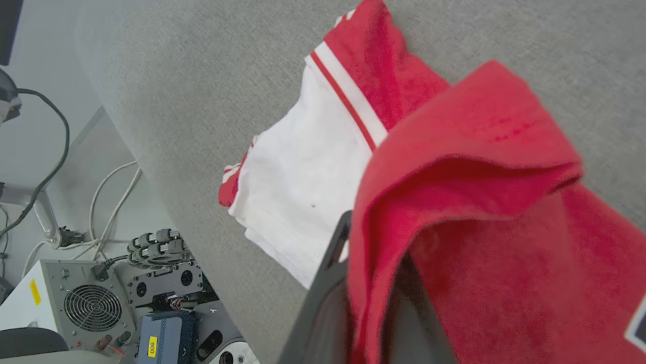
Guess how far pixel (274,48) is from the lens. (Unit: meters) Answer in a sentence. In this image, the depth of pixel (274,48) is roughly 0.273 meters.
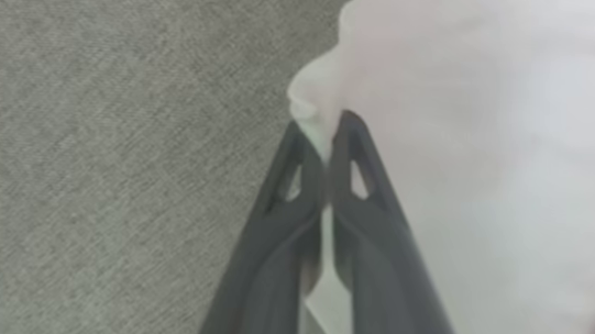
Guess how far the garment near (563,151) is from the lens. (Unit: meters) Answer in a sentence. In this image, the depth of the garment near (563,151) is roughly 0.126 meters.
